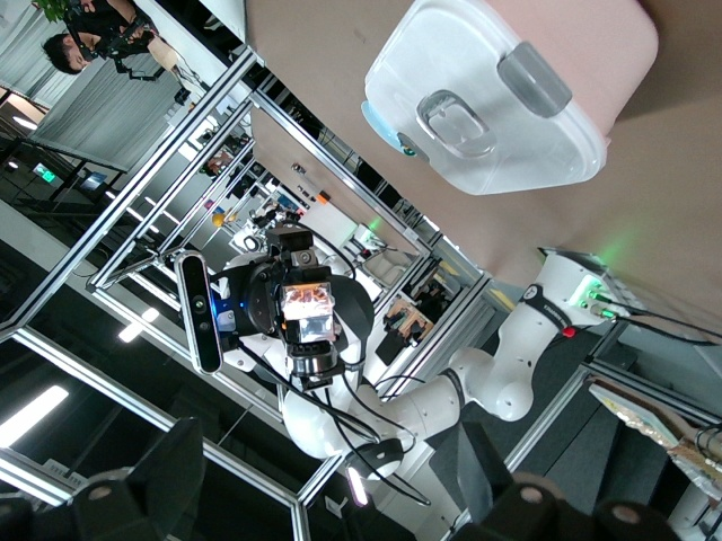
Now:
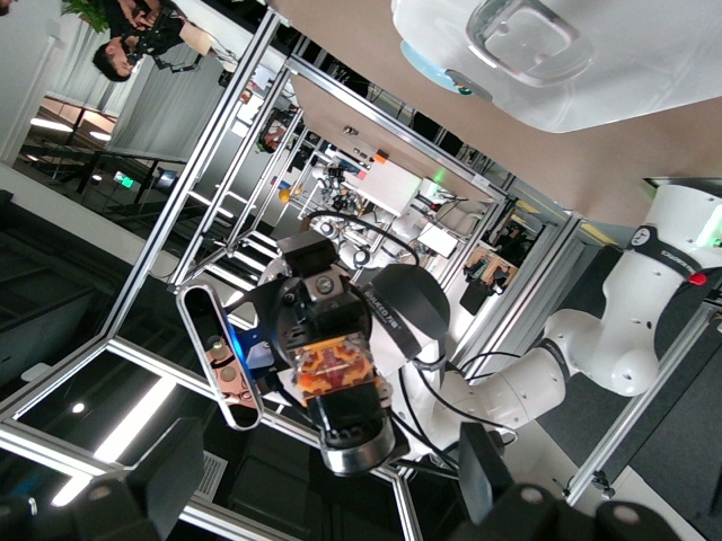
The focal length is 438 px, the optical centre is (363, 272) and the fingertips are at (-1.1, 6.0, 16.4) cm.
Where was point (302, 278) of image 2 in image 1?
[289, 253]
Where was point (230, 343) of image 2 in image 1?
[210, 303]
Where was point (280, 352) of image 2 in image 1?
[249, 316]
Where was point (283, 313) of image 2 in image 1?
[257, 287]
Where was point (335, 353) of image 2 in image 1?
[312, 294]
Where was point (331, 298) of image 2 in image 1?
[309, 265]
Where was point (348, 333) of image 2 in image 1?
[321, 283]
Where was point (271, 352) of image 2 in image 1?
[234, 321]
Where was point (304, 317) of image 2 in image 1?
[285, 279]
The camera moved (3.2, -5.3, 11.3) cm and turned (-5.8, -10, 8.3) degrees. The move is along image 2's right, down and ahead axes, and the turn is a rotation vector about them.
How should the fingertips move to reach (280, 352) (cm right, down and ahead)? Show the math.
Match in image 1: (249, 316)
Lens distortion: small
With the camera's turn undone = (249, 316) rotated by (5.8, 10, -8.3) degrees = (332, 281)
Disparity in y = 281 - 352 = -71 px
Pixels from centre = 281 - 272 = 9 px
Depth = (focal length * move down - pixels from centre * move ahead) / disparity = (438 * (-5.3) - 9 * 11.3) / (-71) = (-2321.4 - 101.7) / (-71) = -2423.1 / (-71) = 34.1 cm
Right of the camera = (x - centre x) * depth / focal length = (280 - 363) * 34.1 / 438 = -6.5 cm
Down from the camera = (y - centre y) * depth / focal length = (352 - 272) * 34.1 / 438 = 6.2 cm
From the fingertips = (right, down, depth) - fingertips = (-6.5, 6.2, 34.1) - (-1.1, 6.0, 16.4) = (-5.4, 0.2, 17.7) cm
Is that point where the fingertips would close? no
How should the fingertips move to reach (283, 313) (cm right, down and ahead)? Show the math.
Match in image 1: (257, 287)
Lens distortion: small
With the camera's turn undone = (257, 287) rotated by (5.8, 10, -8.3) degrees = (335, 252)
Disparity in y = 252 - 313 = -61 px
Pixels from centre = 252 - 272 = -20 px
Depth = (focal length * move down - pixels from centre * move ahead) / disparity = (438 * (-5.3) - (-20) * 11.3) / (-61) = (-2321.4 - (-226)) / (-61) = -2095.4 / (-61) = 34.4 cm
Right of the camera = (x - centre x) * depth / focal length = (283 - 363) * 34.4 / 438 = -6.3 cm
Down from the camera = (y - centre y) * depth / focal length = (313 - 272) * 34.4 / 438 = 3.2 cm
From the fingertips = (right, down, depth) - fingertips = (-6.3, 3.2, 34.4) - (-1.1, 6.0, 16.4) = (-5.2, -2.8, 18.0) cm
Is that point where the fingertips would close? no
